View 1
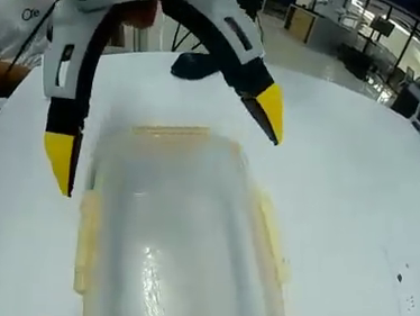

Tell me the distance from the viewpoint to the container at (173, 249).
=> 18.7 centimeters
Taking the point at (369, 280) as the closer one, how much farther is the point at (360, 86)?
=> 313.9 centimeters
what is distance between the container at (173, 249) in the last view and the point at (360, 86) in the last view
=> 434.1 centimeters
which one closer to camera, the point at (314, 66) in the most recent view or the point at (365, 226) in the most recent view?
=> the point at (365, 226) in the most recent view
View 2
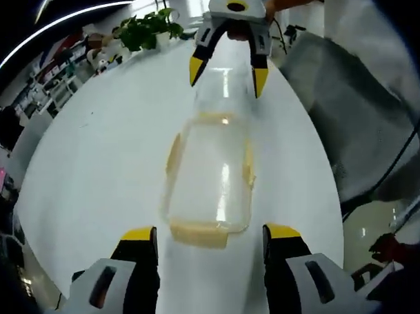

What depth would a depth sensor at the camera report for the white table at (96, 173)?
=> 21.4 centimeters
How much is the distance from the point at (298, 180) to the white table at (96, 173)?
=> 34.2 centimeters
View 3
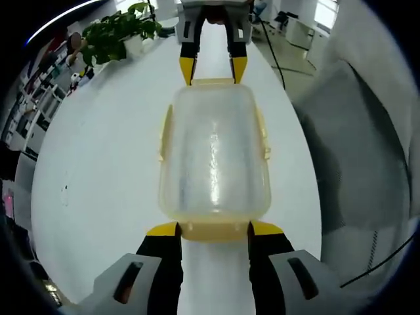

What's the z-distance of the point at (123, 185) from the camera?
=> 21.2 centimeters
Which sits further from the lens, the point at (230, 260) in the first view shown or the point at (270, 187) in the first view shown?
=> the point at (270, 187) in the first view shown
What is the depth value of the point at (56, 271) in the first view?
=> 15.4 centimeters
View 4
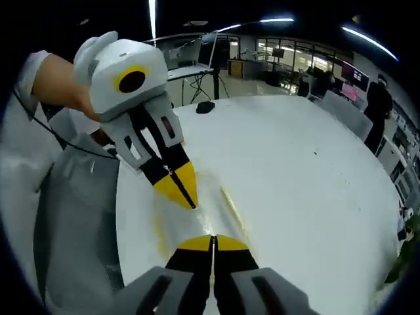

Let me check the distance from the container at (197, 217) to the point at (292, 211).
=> 19.7 centimeters
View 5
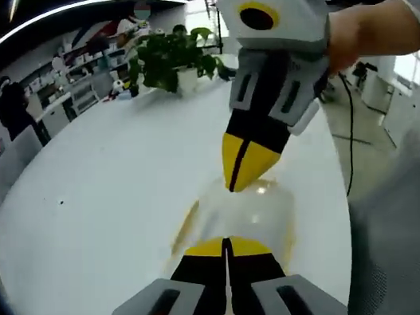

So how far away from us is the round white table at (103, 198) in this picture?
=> 29.7 centimeters
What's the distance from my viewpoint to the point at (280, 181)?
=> 28.3 centimeters
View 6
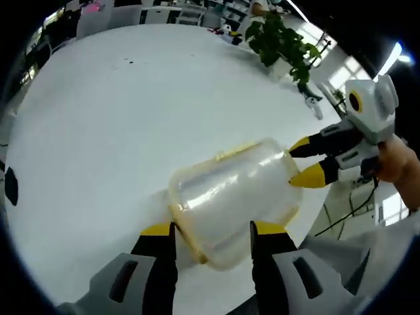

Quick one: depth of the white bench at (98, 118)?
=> 18.0 centimeters
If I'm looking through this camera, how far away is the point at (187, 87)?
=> 28.6 centimeters
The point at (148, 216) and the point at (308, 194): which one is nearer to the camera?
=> the point at (148, 216)
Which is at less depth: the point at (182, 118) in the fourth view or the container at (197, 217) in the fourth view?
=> the container at (197, 217) in the fourth view
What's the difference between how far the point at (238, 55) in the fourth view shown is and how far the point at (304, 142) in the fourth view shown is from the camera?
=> 358.1 centimeters
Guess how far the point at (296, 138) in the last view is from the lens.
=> 36.0 centimeters
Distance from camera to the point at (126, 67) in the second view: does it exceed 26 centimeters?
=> yes
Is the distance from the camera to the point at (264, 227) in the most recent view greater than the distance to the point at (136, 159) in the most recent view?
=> no
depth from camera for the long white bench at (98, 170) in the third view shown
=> 22.5 centimeters
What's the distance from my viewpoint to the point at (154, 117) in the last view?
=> 22.2 centimeters
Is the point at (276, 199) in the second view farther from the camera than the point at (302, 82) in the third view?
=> no
